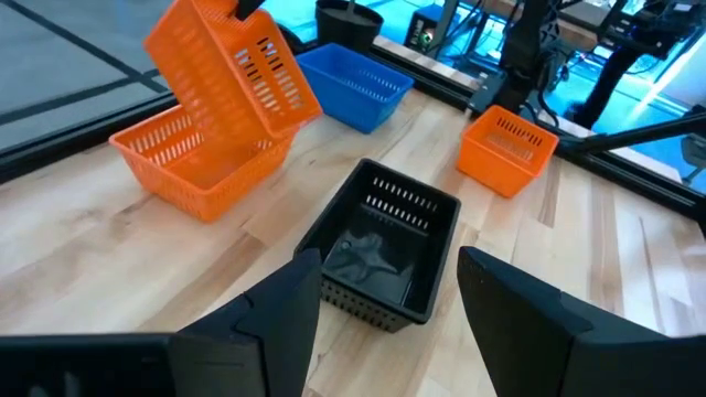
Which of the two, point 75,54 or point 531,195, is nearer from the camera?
point 531,195

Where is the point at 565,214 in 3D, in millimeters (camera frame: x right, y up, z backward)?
(298, -17, -507)

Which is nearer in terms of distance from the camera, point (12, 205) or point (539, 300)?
point (539, 300)

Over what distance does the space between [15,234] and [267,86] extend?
25.0 cm

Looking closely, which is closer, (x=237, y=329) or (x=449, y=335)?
(x=237, y=329)

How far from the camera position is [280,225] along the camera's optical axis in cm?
36.4

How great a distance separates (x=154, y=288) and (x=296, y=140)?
25.6cm

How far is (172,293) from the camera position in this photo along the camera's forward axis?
28.6cm

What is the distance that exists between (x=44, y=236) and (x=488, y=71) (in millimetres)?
2773

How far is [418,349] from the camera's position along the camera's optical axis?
11.99 inches

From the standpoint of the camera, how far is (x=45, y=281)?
0.881 ft

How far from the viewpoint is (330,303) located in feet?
1.029

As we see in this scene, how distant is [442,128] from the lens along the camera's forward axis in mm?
599

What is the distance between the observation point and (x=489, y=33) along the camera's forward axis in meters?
2.863

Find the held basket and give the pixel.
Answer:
(238, 64)

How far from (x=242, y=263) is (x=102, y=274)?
10.8cm

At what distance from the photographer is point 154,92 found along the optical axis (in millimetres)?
1888

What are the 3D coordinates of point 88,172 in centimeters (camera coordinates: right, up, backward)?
(-26.7, 3.0, -35.3)
